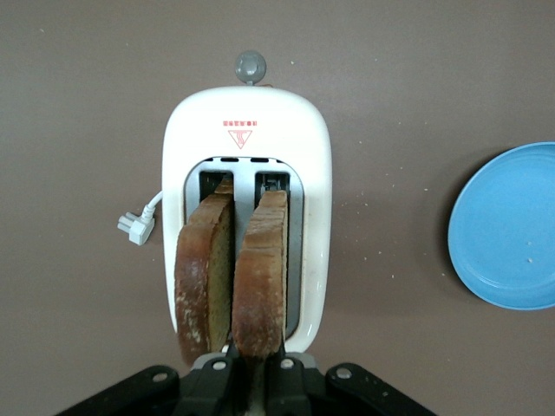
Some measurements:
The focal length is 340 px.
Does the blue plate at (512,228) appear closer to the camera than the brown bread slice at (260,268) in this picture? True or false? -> false
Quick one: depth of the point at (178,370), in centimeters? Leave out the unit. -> 46.2
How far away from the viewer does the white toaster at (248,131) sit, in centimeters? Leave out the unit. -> 23.8
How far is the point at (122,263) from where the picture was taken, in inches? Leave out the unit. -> 17.1
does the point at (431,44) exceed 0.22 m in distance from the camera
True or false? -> true
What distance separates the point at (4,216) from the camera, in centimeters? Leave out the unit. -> 42.9
